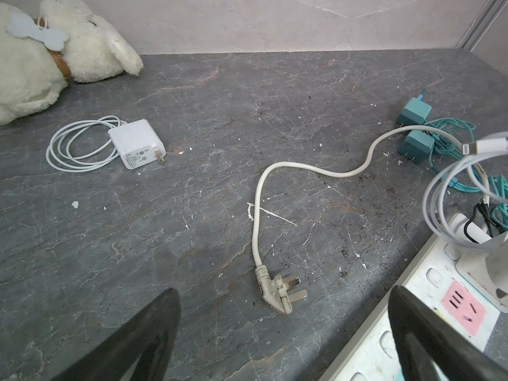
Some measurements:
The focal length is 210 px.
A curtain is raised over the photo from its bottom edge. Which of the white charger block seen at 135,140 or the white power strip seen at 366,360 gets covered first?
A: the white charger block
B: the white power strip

B

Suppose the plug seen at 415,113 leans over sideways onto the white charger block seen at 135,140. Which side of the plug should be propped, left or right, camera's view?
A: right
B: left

B

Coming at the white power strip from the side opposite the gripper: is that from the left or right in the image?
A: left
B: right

B

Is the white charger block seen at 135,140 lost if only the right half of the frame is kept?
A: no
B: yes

B

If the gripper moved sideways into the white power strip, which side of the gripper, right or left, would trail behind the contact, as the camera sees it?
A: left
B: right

A

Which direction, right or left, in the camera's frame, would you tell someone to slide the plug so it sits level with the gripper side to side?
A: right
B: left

B

